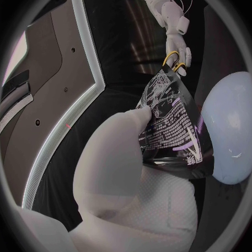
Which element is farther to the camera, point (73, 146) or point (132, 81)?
point (132, 81)

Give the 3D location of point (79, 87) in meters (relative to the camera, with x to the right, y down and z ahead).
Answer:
(-0.901, -0.592, 1.222)

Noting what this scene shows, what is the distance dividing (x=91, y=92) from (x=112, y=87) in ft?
1.59

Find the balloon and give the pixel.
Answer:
[229, 127]

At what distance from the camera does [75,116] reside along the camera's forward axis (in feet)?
4.14

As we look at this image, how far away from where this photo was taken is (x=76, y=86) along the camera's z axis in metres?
1.15

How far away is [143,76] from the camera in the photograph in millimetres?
1131

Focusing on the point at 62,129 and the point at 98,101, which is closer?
the point at 62,129

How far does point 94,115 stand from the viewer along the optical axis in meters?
1.21

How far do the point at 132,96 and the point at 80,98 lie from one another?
1021 mm

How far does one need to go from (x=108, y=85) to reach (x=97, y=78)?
0.32 metres

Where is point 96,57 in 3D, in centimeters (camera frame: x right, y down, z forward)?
(-63.3, -116.9, 127.7)

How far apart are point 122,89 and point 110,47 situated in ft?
2.29

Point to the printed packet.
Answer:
(171, 122)

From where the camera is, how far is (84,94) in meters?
1.35

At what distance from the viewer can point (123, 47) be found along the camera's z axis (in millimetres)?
954

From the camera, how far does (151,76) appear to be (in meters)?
1.03

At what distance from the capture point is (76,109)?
1262 millimetres
